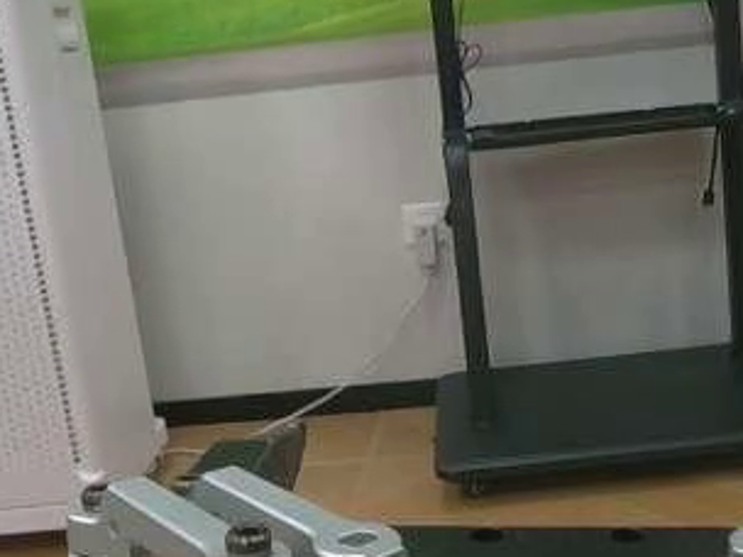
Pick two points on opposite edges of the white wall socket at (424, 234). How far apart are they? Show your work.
Physical size ~ 13.4 cm
Edges: (424, 203), (424, 269)
Size in the image = 269 - 203 = 66 px
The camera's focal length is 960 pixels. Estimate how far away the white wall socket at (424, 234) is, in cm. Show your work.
Depth = focal length * physical size / size in the image = 960 * 13.4 / 66 = 194.9 cm
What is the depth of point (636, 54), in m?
1.879
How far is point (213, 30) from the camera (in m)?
1.876
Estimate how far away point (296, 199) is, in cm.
194.8
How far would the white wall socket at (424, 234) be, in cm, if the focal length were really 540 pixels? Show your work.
Depth = focal length * physical size / size in the image = 540 * 13.4 / 66 = 109.6 cm
